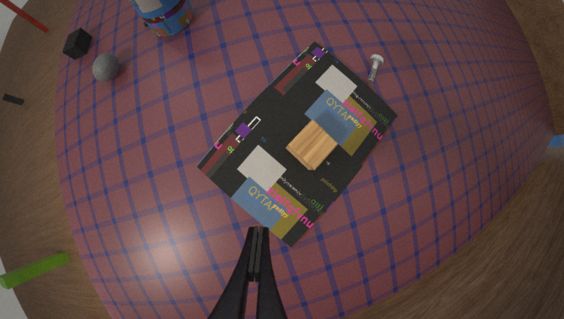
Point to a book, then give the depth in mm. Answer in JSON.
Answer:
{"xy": [276, 121], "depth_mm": 220}

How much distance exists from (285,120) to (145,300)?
1.065ft

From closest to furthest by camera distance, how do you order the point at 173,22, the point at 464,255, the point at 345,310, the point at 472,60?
the point at 173,22 < the point at 345,310 < the point at 472,60 < the point at 464,255

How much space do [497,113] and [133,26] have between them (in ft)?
2.321

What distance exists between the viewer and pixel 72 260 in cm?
87.3

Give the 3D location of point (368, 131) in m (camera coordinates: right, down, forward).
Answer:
(0.101, -0.033, 0.226)

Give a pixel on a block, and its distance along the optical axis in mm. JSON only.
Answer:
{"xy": [312, 145], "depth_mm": 187}

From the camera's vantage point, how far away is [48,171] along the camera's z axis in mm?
888

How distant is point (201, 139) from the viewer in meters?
0.228

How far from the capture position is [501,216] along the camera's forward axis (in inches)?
12.04

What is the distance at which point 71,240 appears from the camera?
88.4 centimetres

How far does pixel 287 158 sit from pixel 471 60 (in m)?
0.434

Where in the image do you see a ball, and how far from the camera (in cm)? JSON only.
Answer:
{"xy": [105, 67], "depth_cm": 18.9}

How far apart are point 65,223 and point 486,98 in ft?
7.211

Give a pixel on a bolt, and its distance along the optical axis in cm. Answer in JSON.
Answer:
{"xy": [376, 63], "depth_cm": 23.2}

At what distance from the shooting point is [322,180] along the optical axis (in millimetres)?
220

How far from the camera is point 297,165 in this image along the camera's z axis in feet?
0.719

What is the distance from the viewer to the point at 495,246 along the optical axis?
24.4 centimetres

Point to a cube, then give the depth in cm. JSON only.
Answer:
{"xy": [80, 44], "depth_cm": 19.5}

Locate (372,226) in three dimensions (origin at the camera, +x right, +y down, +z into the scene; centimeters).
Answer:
(11.4, 8.5, 23.6)

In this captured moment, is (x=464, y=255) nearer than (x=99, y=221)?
No

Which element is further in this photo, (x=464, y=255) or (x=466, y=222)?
(x=464, y=255)
